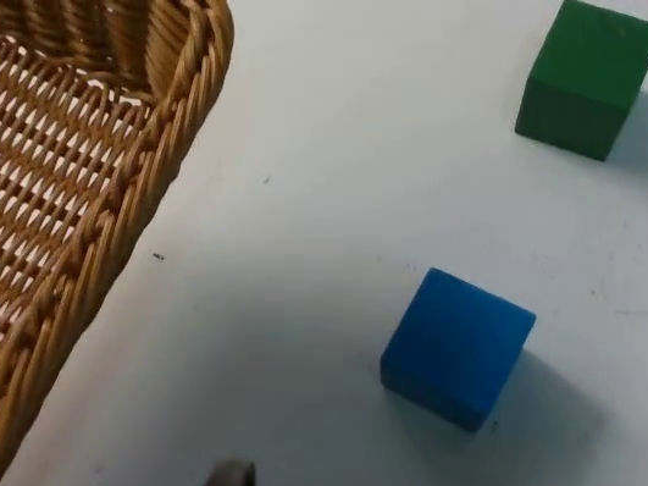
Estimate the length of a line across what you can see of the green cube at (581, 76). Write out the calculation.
Real span ≈ 4.8 cm
Endpoints: (538, 58), (634, 98)
Span in pixels = √((634 − 538)² + (98 − 58)²) = 104 px
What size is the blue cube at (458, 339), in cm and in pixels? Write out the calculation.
Real span ≈ 6.2 cm
Endpoints: (424, 406), (484, 291)
Span in pixels = √((484 − 424)² + (406 − 291)²) = 130 px
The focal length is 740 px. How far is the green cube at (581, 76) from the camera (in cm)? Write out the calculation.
Distance from the camera = focal length × real span / span in pixels = 740 × 4.8 / 104 = 34.2 cm
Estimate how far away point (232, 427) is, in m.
0.373
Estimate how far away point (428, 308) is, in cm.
32.6
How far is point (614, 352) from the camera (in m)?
0.359
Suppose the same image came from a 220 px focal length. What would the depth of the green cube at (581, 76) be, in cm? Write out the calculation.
Distance from the camera = focal length × real span / span in pixels = 220 × 4.8 / 104 = 10.2 cm
